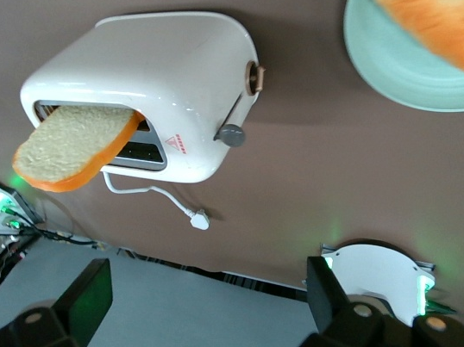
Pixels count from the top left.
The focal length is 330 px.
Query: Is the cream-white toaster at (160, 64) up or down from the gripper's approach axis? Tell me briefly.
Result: Shift up.
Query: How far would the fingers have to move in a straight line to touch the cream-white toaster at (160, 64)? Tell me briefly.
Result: Around 195 mm to the cream-white toaster.
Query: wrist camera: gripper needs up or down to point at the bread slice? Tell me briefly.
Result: Up, as the camera sees it.
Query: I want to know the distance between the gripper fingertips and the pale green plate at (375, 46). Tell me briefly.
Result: I'd put it at 287 mm.
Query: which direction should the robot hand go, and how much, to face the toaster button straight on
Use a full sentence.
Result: Move 8 mm right and 40 mm up to align with the toaster button.
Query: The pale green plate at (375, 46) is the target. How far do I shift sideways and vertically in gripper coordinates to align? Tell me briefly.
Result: Go 156 mm right and 127 mm up.
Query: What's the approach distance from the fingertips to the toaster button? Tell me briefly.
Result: About 148 mm, forward only.
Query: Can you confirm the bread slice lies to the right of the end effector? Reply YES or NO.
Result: NO
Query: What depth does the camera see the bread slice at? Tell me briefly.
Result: That's 300 mm.
